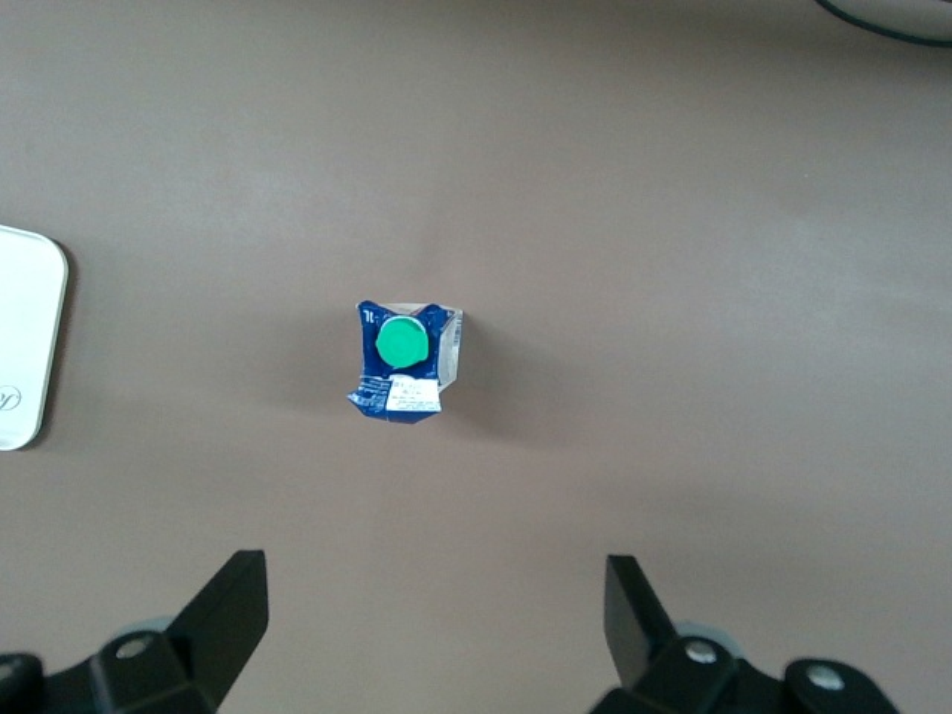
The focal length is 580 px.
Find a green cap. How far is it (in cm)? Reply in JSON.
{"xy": [402, 341], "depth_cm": 37.7}
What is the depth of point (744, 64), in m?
0.545
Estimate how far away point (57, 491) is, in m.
0.591
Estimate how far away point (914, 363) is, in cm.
56.7
